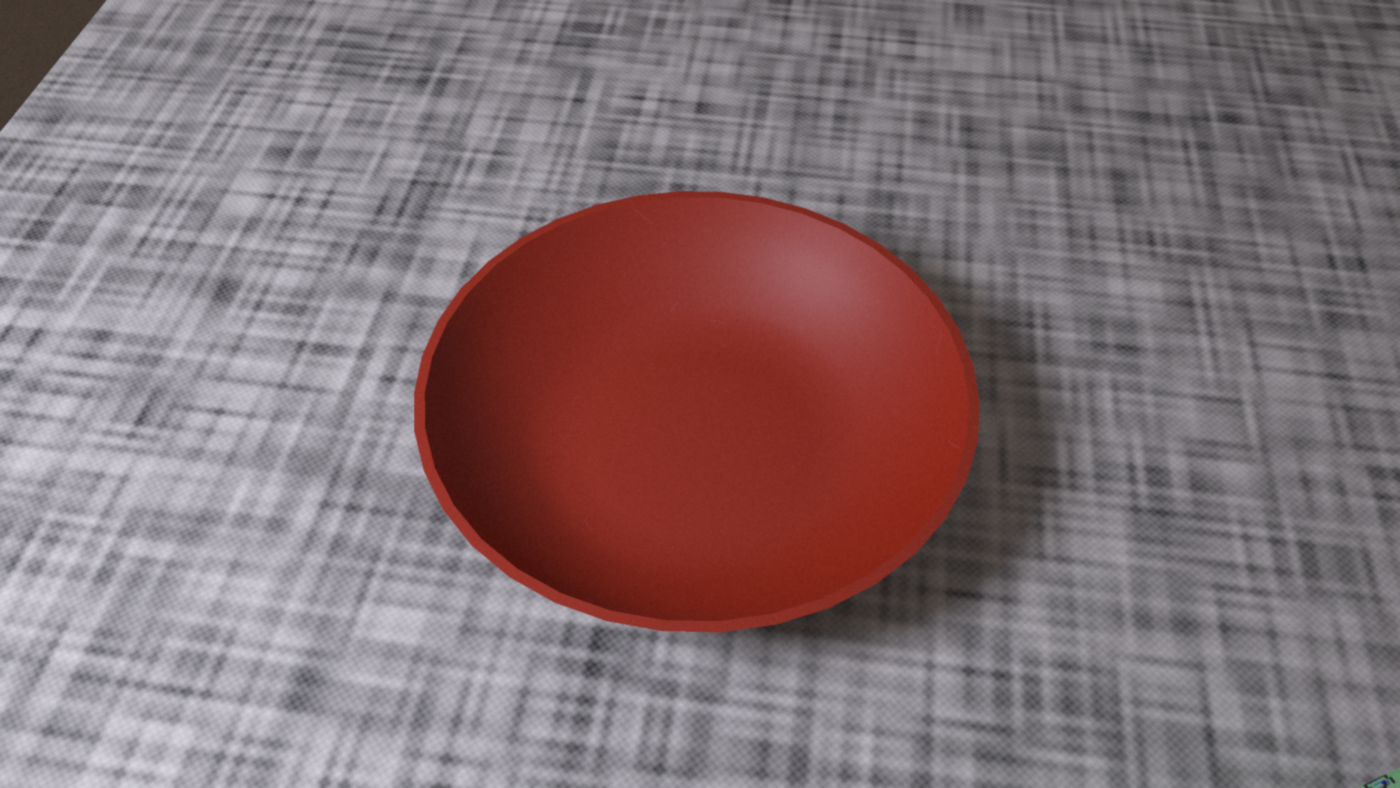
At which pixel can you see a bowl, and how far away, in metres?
(696, 411), 0.363 metres

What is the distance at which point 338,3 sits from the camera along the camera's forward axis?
1.657 ft

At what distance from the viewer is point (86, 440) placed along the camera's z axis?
14.13 inches

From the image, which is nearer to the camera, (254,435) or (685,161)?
(254,435)

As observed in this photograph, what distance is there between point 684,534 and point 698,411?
44 millimetres

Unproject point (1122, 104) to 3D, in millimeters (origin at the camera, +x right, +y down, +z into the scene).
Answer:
(167, -114, 466)

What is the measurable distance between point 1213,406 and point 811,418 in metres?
0.127

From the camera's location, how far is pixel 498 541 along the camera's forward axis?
30.9cm

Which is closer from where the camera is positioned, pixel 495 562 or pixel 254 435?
pixel 495 562

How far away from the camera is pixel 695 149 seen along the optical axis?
0.447 m

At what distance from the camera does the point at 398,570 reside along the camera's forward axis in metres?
0.331

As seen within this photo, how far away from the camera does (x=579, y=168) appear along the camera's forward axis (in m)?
0.439

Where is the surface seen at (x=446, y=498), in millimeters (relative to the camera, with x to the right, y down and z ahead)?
(-66, 27, 309)

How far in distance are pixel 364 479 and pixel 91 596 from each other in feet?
0.258

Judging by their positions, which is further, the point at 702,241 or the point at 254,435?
the point at 702,241

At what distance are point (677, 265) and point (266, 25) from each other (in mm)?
234

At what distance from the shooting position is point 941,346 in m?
0.348

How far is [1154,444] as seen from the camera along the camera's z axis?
0.361 metres
